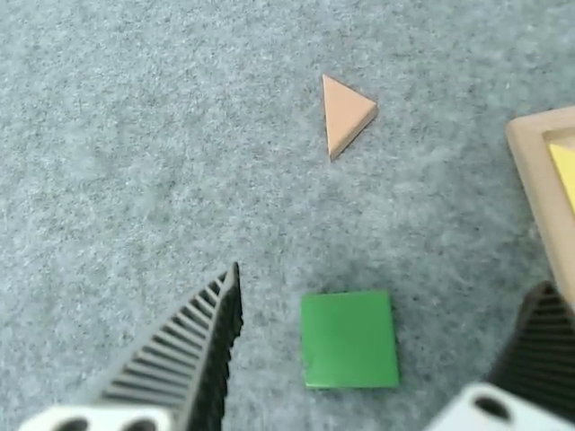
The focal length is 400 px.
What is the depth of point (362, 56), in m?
0.21
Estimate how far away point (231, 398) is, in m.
0.16
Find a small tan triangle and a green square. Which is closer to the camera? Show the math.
Small tan triangle: pixel (344, 114), depth ≈ 19.0 cm
Green square: pixel (349, 339), depth ≈ 15.4 cm
Depths: 15.4 < 19.0
Answer: green square
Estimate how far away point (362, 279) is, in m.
0.17
